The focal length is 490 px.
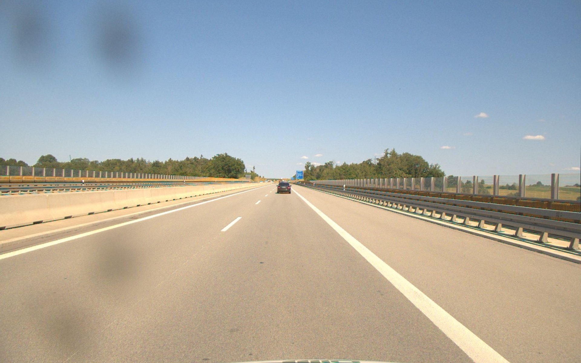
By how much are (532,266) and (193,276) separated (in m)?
6.11

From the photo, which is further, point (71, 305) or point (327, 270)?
point (327, 270)

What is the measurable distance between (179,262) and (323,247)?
358cm

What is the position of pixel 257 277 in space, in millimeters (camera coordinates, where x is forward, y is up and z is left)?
(7906, -1533, 605)

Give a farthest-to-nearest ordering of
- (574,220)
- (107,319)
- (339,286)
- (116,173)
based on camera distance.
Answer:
(116,173) → (574,220) → (339,286) → (107,319)

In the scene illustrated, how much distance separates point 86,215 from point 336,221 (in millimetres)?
9266

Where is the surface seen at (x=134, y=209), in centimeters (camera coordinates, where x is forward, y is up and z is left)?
(2329, -139, 765)

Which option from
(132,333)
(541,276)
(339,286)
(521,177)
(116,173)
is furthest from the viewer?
(116,173)

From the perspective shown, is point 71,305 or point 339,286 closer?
point 71,305

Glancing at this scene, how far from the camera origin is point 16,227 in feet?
43.4

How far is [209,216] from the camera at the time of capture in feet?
70.3

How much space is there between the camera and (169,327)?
525 centimetres

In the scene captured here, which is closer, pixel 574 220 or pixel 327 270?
pixel 327 270

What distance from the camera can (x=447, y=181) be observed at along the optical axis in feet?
79.6

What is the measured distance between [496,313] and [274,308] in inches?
104

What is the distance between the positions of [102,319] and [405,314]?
11.4ft

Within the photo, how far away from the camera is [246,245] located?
1189cm

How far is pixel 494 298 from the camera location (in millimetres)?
6514

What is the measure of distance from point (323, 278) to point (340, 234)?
21.0 feet

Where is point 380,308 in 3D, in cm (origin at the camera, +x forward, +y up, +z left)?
(605, -153, -105)

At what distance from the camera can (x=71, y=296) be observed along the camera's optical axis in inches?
257

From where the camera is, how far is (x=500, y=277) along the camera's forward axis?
26.2 feet

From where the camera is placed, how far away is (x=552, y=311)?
591cm
